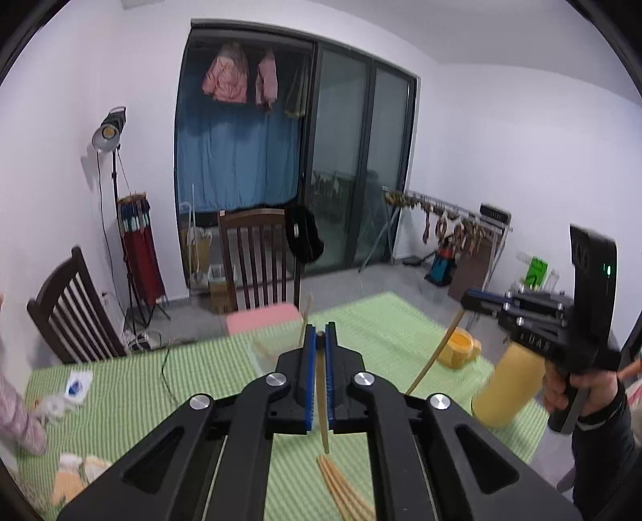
In camera coordinates, the spot at pixel (x=386, y=188) has a depth of 2.31 m.
Checking the spot at pixel (x=397, y=236) against the spot at pixel (x=144, y=150), the one with less depth is the spot at pixel (x=144, y=150).
Taking depth into account, the spot at pixel (x=463, y=176) and the spot at pixel (x=386, y=188) are 0.92 m apart.
In camera coordinates, the spot at pixel (x=344, y=85) has a depth of 1.79 m.
The spot at pixel (x=383, y=340) appears at a camera distance of 0.71 m.
The spot at pixel (x=409, y=299) lies at a distance from the spot at pixel (x=144, y=150) of about 2.57 m.
Looking through the camera, the spot at pixel (x=409, y=299) is about 2.30 m away.
